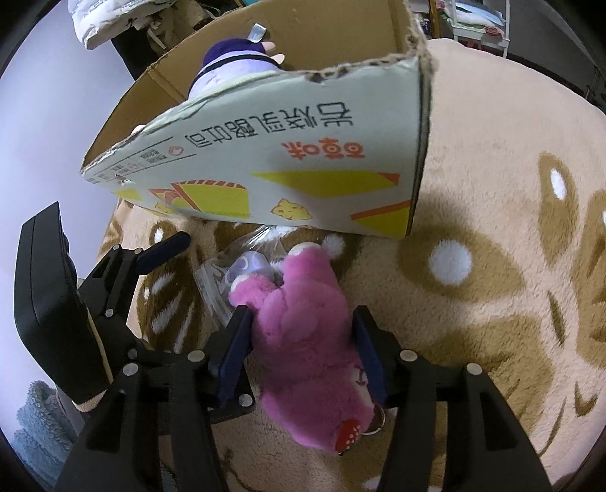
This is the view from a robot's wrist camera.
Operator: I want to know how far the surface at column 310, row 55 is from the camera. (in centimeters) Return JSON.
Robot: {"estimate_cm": 14.3}
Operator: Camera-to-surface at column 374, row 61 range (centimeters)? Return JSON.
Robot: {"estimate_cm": 3.4}
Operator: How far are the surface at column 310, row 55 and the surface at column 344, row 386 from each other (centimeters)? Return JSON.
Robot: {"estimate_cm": 23.1}
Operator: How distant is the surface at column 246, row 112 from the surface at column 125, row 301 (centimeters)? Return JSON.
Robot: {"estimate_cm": 14.9}
